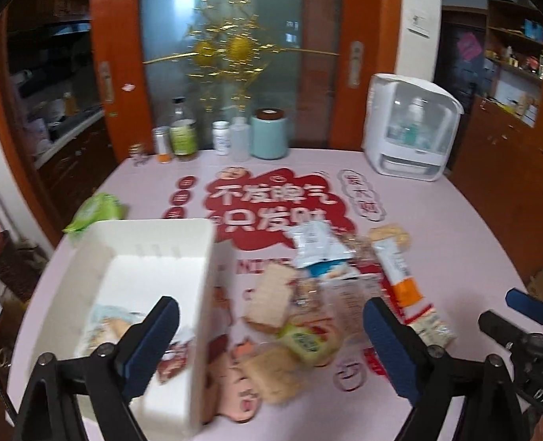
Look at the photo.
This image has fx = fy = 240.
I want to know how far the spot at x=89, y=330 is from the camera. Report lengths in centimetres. 28.4 centimetres
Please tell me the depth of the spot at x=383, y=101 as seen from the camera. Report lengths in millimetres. 539 millimetres
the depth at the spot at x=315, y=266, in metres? 0.388 metres
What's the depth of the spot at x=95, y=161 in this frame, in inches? 55.0 inches
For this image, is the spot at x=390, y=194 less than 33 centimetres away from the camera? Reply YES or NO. NO
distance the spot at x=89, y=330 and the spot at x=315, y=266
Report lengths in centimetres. 39.7 centimetres
